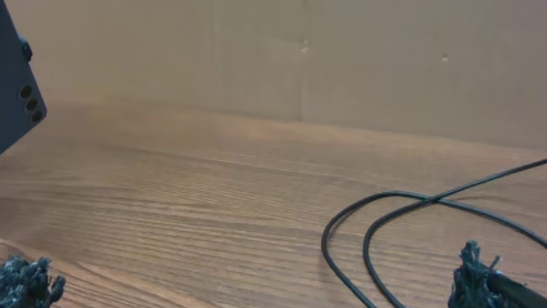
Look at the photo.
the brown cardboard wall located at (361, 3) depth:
22 in
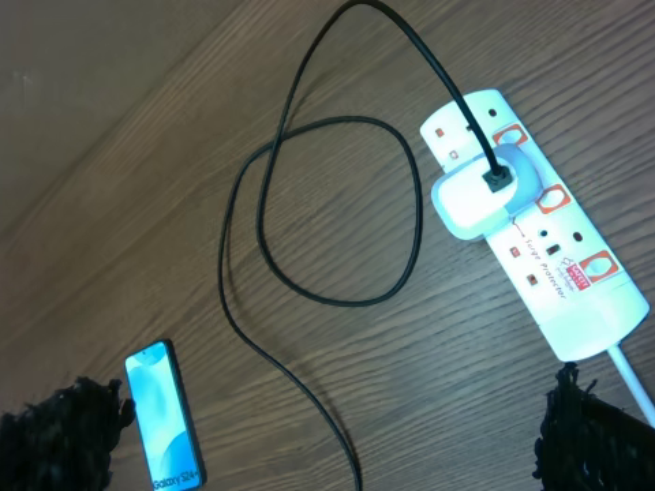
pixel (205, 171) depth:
19 in
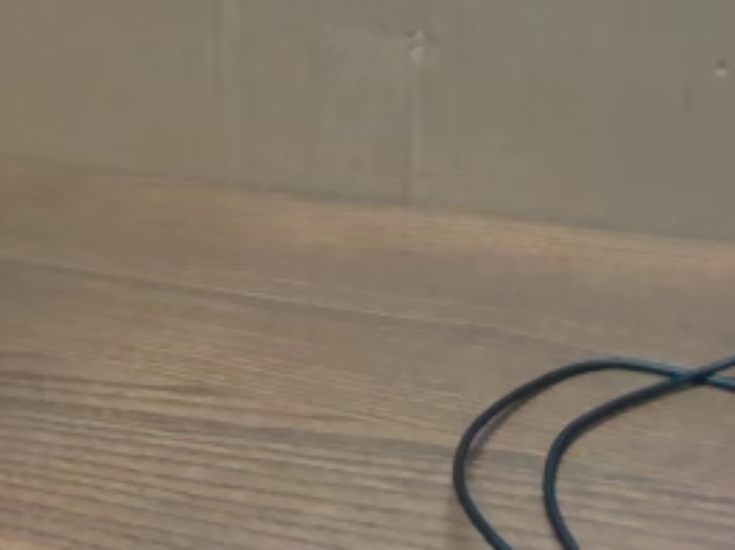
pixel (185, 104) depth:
27 in
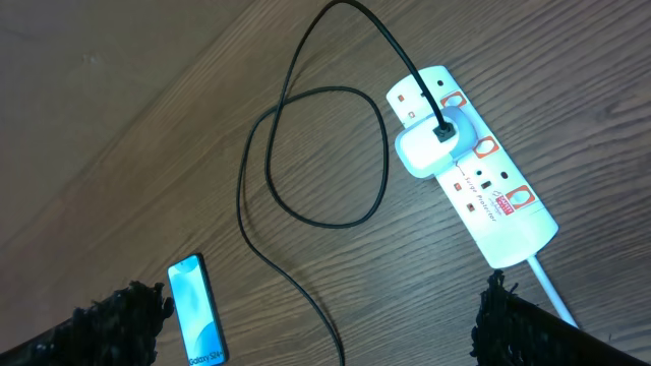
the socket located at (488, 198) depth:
12 in
